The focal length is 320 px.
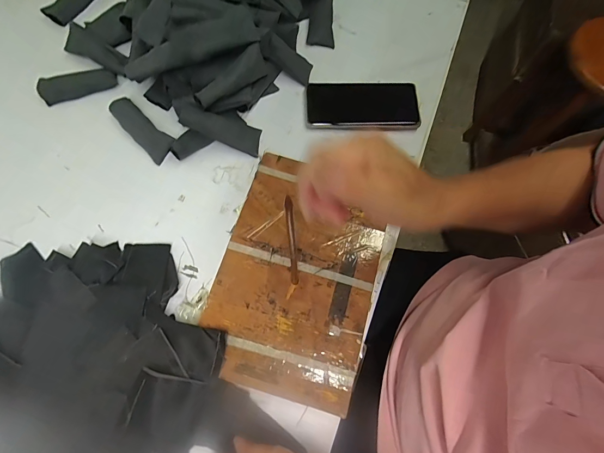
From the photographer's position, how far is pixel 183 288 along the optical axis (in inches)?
14.77

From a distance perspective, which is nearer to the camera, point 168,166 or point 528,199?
point 528,199

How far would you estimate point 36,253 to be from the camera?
0.38 meters

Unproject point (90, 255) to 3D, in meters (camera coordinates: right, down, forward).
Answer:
(-0.236, 0.033, 0.360)

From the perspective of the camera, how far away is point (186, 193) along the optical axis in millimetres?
417

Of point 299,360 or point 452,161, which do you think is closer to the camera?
point 299,360

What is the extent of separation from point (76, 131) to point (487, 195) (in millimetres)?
498

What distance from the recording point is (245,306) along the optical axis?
36.1cm

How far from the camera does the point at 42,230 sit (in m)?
0.39

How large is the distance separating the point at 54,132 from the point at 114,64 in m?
0.12

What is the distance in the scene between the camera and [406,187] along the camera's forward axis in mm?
201

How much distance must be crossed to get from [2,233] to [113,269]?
0.16m

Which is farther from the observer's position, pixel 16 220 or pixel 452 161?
pixel 452 161

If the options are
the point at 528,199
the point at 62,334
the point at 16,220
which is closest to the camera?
the point at 528,199

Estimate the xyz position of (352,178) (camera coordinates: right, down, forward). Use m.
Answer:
(0.031, -0.029, 0.197)

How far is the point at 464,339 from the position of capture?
28.4 cm

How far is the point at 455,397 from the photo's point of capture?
27.3cm

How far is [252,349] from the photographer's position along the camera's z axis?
1.134ft

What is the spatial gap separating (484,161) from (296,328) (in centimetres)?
112.1

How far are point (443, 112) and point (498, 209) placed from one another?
126.8 cm

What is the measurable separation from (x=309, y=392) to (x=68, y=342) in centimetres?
24.7

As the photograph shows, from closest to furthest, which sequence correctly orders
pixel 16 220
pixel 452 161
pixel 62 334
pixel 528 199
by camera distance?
1. pixel 528 199
2. pixel 62 334
3. pixel 16 220
4. pixel 452 161

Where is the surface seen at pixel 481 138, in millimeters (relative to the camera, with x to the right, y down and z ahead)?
(719, -352, 1292)
